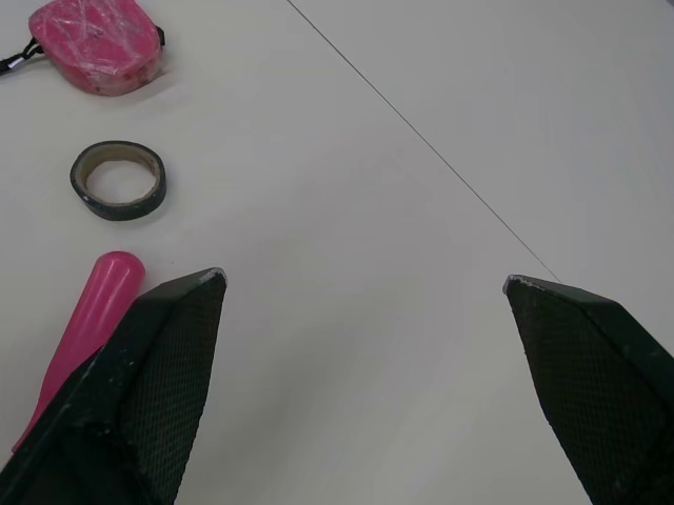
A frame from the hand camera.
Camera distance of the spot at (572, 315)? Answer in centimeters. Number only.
7.4

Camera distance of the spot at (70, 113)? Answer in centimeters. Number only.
21.7

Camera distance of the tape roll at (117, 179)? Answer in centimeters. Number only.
21.3

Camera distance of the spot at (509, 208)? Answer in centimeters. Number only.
28.8

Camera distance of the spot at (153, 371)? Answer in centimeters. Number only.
6.2

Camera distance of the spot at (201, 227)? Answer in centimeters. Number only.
21.6

